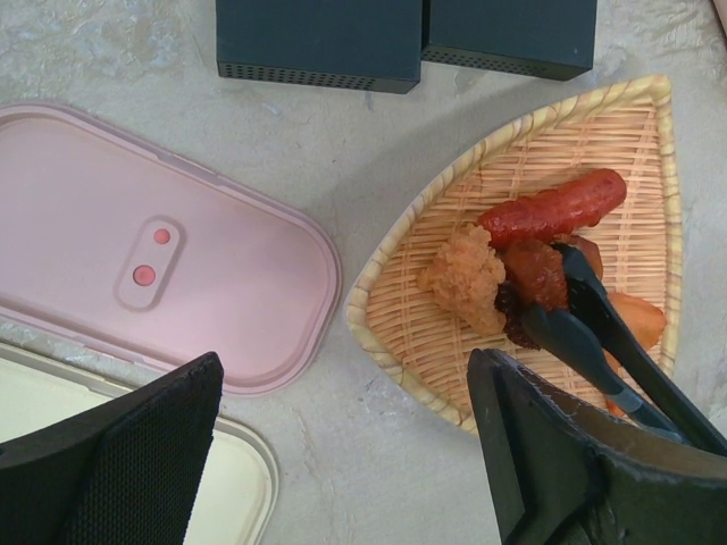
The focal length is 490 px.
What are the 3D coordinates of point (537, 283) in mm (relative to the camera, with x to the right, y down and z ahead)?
(84, 5, 233)

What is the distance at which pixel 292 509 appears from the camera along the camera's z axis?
0.276 m

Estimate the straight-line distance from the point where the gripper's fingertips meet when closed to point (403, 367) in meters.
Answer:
0.086

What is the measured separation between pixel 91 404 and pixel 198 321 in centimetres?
6.5

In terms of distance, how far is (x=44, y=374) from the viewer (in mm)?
238

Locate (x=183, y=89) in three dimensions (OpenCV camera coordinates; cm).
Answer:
(-9.0, -9.2, 24.6)

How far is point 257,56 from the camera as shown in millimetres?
229

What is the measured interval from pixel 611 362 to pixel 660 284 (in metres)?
0.096

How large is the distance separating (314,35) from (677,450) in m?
0.226

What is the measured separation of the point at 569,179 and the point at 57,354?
0.288 meters

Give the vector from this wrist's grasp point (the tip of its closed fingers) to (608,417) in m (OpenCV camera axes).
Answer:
(0.050, 0.002, -0.056)

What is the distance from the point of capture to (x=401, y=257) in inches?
9.38

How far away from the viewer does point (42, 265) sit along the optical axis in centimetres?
23.4

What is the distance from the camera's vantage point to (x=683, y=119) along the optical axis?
317mm

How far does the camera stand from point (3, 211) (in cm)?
22.9

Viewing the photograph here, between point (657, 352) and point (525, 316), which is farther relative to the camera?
point (657, 352)

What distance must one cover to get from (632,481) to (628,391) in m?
0.185

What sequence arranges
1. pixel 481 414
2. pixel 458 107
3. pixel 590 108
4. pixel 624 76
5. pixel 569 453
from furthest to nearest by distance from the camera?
1. pixel 624 76
2. pixel 458 107
3. pixel 590 108
4. pixel 481 414
5. pixel 569 453

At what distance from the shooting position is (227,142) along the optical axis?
253 millimetres

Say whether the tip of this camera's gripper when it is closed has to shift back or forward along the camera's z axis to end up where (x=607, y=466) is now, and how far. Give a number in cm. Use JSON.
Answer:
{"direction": "back", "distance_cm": 8.1}

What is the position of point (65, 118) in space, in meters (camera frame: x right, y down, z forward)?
(-0.139, -0.072, 0.231)

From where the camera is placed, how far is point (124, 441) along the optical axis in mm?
85

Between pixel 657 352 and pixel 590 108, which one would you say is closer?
pixel 590 108

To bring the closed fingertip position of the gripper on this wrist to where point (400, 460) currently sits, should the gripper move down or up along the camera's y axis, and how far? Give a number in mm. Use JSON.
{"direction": "down", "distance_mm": 87}

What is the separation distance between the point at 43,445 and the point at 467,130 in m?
0.257

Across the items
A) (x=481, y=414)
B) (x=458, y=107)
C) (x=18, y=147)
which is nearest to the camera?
(x=481, y=414)
